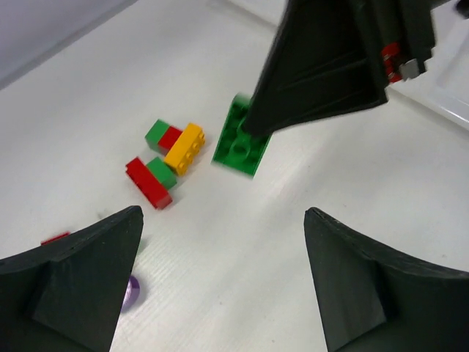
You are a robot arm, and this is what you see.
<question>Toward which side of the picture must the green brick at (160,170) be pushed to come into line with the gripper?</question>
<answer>right</answer>
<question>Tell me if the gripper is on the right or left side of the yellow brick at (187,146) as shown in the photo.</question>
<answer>right</answer>
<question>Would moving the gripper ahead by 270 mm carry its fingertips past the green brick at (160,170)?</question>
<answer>Yes</answer>
